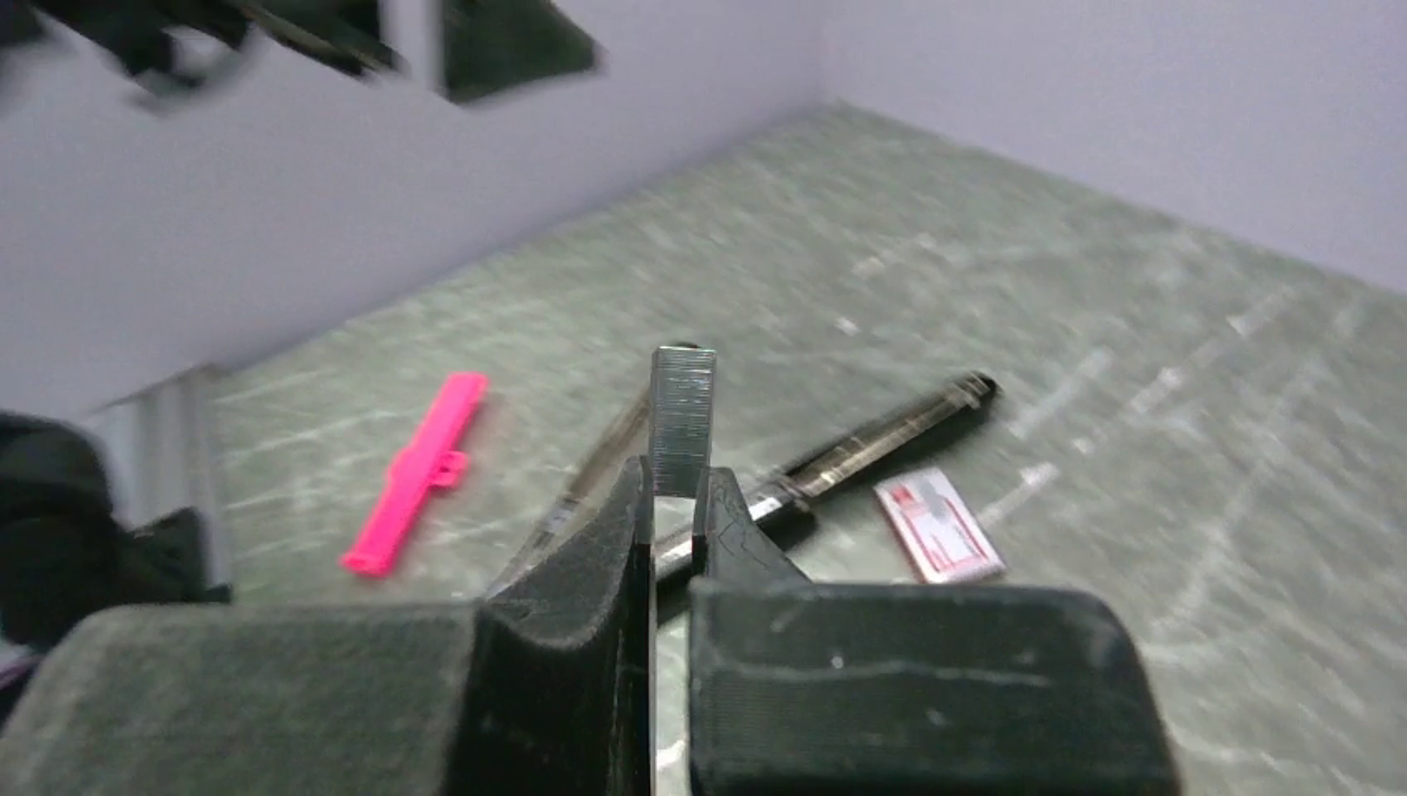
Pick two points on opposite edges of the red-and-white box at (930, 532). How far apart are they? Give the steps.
Actual span ≈ 4.0 cm
Opposite edges: (905, 547), (969, 511)
Apparent span = √((969 − 905)² + (547 − 511)²) = 73 px
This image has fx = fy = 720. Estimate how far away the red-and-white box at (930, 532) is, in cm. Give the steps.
Depth = focal length × actual span / apparent span = 720 × 4.0 / 73 = 39.5 cm
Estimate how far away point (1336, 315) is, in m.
0.454
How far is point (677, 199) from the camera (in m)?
0.719
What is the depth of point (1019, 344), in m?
0.483
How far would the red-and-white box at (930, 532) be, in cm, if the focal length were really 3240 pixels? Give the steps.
Depth = focal length × actual span / apparent span = 3240 × 4.0 / 73 = 177.5 cm
